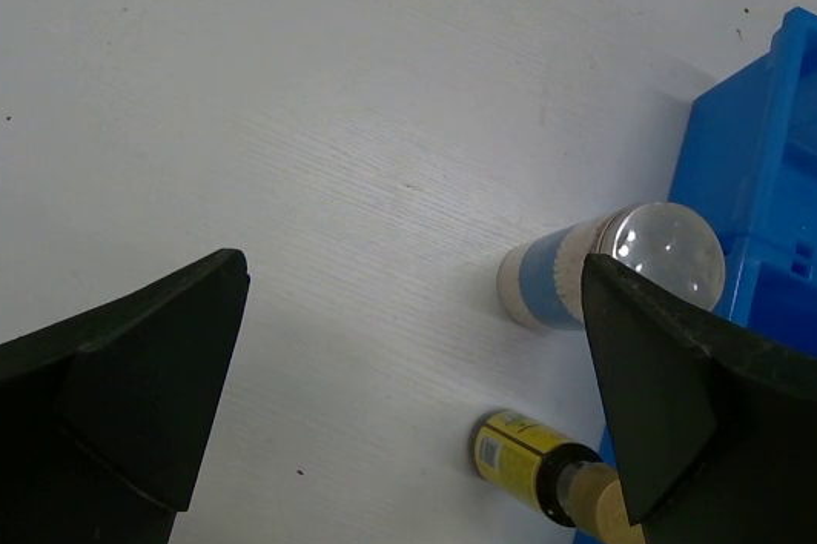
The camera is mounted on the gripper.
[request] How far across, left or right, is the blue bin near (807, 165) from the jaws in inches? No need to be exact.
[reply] Right 12 inches
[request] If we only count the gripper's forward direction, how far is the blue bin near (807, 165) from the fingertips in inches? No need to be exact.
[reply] Approx. 9 inches
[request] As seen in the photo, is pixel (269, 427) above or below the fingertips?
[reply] Below
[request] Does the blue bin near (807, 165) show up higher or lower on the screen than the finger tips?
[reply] Higher
